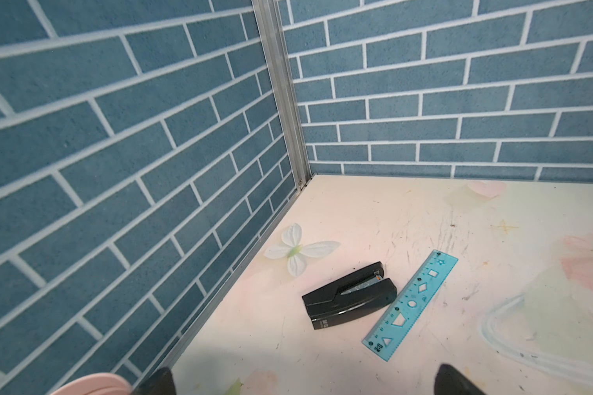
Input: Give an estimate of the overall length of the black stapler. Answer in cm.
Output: 9.8
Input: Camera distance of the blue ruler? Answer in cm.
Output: 29.3
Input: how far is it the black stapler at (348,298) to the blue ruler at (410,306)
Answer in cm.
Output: 7.1
